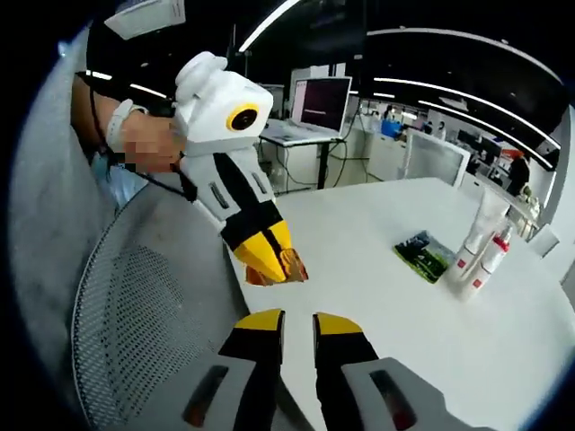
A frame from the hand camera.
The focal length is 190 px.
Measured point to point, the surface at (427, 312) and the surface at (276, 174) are two hundred three centimetres apart.
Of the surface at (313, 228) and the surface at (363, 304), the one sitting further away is the surface at (313, 228).
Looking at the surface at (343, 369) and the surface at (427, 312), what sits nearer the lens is the surface at (343, 369).
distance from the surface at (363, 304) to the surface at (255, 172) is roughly twenty-two centimetres
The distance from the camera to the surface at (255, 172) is seventeen centimetres.
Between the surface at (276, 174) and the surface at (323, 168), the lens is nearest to the surface at (323, 168).
